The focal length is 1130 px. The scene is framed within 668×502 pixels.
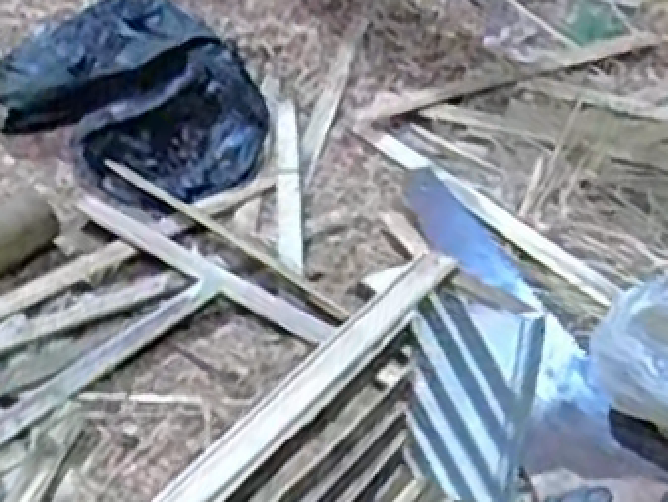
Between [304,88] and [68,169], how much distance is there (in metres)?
0.270

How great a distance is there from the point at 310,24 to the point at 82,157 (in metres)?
0.325

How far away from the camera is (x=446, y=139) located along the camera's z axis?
117.3 cm

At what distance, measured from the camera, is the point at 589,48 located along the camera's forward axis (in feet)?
4.343

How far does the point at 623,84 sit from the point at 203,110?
1.534 feet

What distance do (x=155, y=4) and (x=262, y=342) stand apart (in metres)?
0.520

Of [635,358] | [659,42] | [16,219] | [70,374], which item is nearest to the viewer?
[635,358]

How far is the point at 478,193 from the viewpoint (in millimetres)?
1108

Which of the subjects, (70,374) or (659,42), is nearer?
(70,374)

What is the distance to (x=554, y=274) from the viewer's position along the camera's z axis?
1008 millimetres

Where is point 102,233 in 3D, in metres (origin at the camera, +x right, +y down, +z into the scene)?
(-0.218, -0.017, 1.092)

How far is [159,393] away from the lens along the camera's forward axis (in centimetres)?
92.6

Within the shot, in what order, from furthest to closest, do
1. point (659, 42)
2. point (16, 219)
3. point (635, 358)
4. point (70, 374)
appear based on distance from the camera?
1. point (659, 42)
2. point (16, 219)
3. point (70, 374)
4. point (635, 358)

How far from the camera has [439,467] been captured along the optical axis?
0.806 m

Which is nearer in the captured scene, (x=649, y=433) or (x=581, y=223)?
(x=649, y=433)

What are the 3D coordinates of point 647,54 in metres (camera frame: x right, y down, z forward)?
(0.376, -0.236, 1.329)

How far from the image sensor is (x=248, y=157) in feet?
3.913

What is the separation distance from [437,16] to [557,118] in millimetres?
261

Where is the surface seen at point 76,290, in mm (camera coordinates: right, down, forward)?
(-231, 36, 1044)

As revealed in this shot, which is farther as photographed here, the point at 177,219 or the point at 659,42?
the point at 659,42

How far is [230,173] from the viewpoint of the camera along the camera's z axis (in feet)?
3.747

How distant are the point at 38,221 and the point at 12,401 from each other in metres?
0.175

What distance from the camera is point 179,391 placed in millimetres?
927
